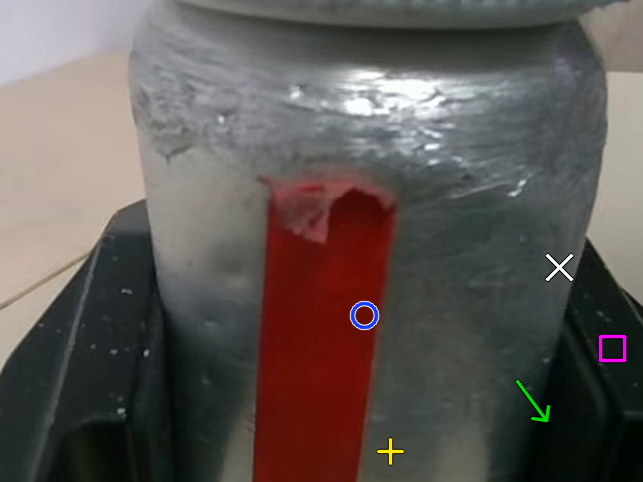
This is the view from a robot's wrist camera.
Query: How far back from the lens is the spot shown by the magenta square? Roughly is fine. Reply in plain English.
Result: Approximately 7 cm.
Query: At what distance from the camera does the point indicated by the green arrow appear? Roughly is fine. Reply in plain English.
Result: 7 cm.
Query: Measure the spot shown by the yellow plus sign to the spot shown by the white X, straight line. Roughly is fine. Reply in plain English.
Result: Estimated: 2 cm.
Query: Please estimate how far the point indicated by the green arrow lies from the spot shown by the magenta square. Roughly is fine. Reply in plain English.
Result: They're about 1 cm apart.
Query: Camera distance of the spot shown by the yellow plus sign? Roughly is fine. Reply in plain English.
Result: About 7 cm.
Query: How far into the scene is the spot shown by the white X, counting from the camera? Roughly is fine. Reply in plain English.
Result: The depth is 6 cm.
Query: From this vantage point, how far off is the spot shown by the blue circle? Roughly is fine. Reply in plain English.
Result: Approximately 6 cm.
